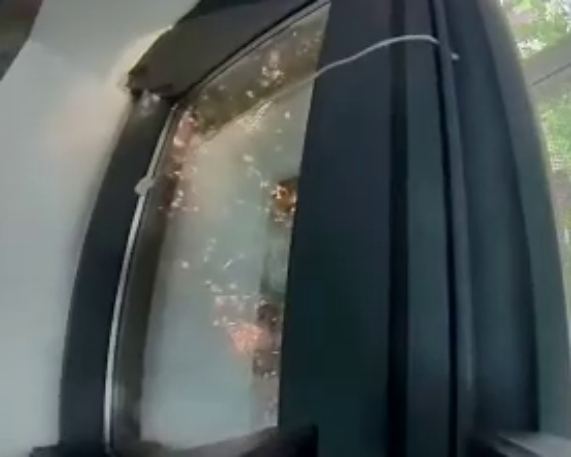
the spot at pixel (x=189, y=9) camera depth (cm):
52.4
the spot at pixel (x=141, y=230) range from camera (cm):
65.1
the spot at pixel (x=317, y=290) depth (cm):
12.8
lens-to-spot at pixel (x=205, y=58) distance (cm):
63.0
